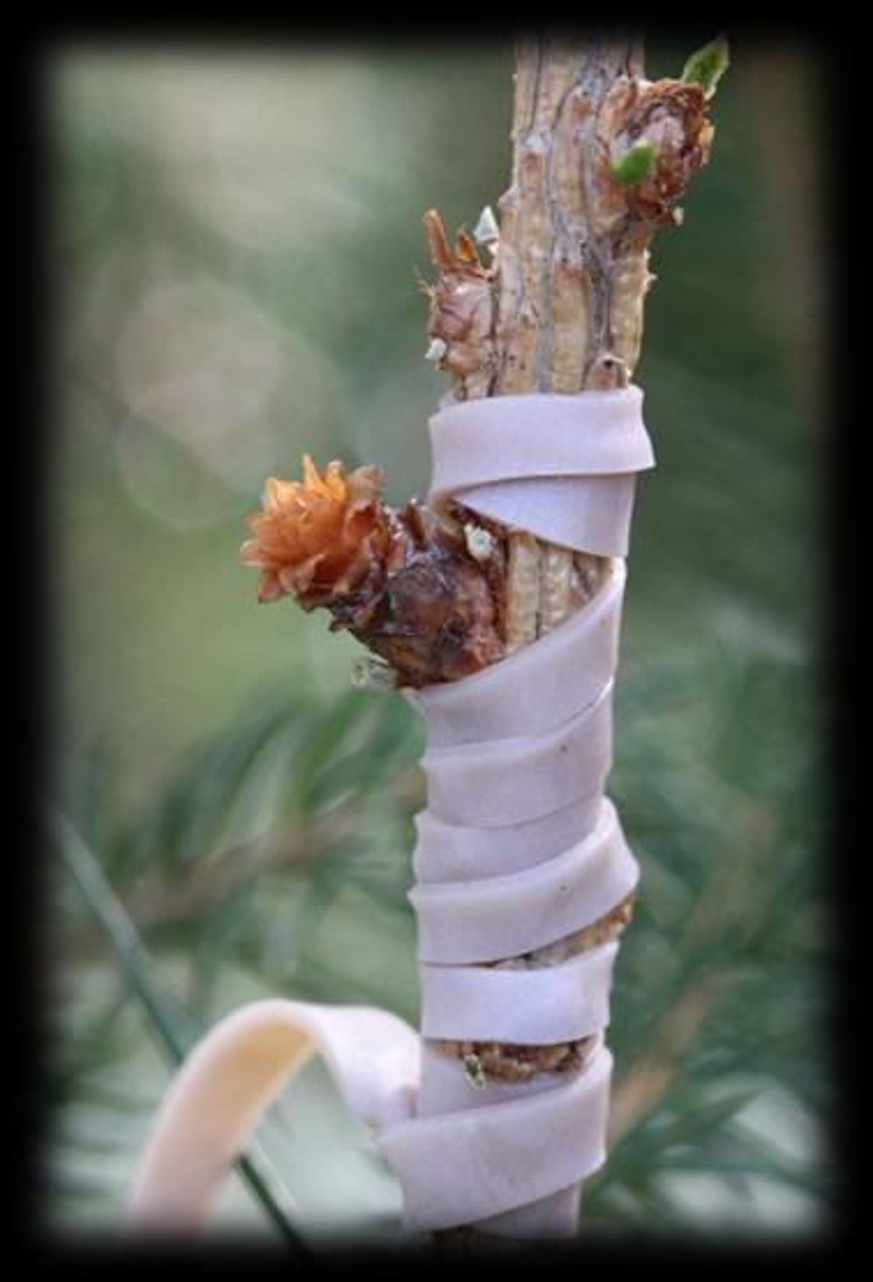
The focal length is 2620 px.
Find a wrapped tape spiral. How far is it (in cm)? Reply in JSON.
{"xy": [474, 881], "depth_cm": 13.0}
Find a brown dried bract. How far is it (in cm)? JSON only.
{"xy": [377, 574], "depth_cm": 12.6}
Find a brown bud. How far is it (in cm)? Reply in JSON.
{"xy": [668, 142], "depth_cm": 12.2}
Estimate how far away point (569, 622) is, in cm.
12.8
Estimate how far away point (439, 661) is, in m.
0.128
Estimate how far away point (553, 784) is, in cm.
12.8
